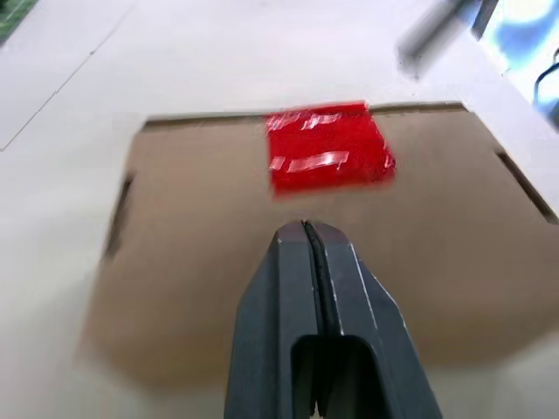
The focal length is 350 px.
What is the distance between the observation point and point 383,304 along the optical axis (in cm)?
6.3

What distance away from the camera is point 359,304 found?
0.062m

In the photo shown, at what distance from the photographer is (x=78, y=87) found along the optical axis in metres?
0.339

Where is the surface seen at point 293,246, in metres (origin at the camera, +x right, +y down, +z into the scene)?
(0.003, 0.007, 0.072)

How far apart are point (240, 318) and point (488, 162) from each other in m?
0.126

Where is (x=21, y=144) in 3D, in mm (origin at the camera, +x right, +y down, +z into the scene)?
(-210, -55, 279)

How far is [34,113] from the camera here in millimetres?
310

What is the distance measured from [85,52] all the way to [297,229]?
0.423 metres

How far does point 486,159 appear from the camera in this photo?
0.139 metres

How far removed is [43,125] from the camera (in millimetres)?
298

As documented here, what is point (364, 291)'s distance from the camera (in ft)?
0.211

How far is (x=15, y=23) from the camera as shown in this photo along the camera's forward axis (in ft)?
1.427

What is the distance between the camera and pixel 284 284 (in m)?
0.063

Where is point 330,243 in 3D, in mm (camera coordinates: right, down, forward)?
(11, 7, 74)
